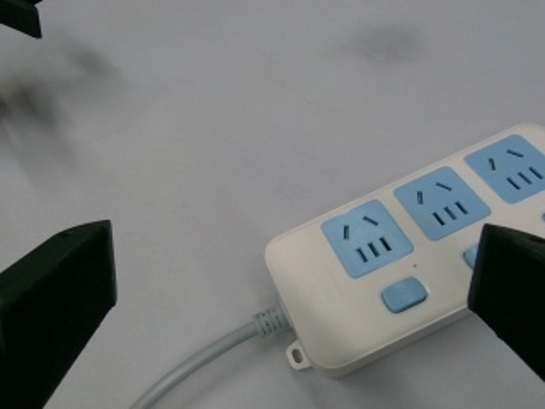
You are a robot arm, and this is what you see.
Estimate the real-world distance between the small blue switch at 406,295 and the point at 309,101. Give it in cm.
roughly 17 cm
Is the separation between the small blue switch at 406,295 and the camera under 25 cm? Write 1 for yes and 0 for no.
1
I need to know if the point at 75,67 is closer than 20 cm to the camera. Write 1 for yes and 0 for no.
0
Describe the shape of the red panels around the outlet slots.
The panels are blue, and roughly square.
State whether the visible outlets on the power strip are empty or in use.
Empty
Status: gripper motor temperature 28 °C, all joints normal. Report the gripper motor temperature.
28 °C
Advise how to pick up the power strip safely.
Grip its casing, not the cable.
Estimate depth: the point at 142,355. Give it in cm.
The camera is 20 cm from the point at 142,355.
